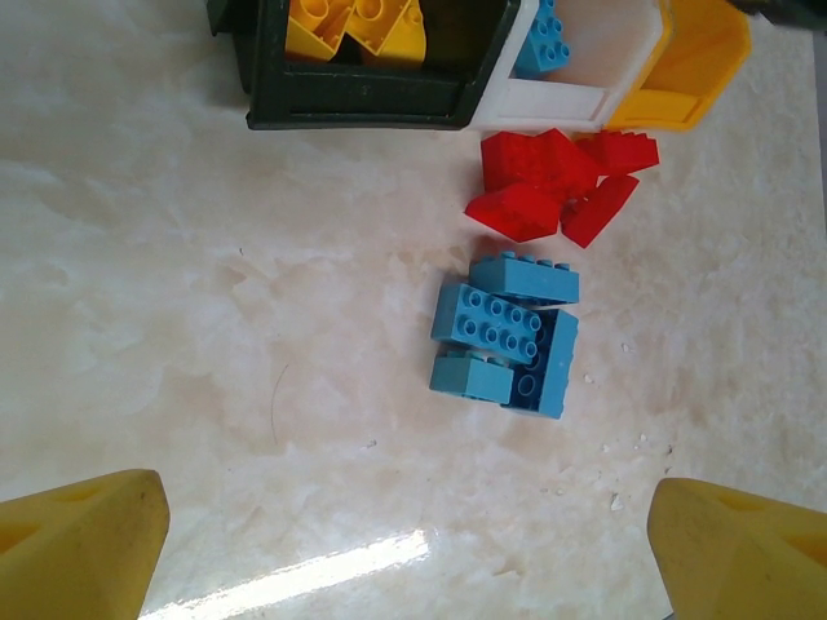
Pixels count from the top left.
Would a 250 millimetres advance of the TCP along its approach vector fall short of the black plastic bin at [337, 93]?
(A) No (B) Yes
(A) No
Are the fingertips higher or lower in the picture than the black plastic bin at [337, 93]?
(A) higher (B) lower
(B) lower
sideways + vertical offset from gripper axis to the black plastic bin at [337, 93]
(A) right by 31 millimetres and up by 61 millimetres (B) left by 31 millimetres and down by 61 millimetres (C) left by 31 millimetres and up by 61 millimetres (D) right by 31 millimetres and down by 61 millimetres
(C) left by 31 millimetres and up by 61 millimetres
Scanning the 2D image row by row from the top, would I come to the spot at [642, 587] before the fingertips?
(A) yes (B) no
(B) no
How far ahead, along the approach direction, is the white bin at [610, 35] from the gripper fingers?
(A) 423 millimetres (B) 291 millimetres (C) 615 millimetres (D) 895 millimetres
(B) 291 millimetres
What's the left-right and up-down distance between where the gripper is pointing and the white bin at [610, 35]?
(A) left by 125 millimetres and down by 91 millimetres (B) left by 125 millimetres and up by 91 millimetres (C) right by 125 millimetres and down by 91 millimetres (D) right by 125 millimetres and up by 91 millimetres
(D) right by 125 millimetres and up by 91 millimetres
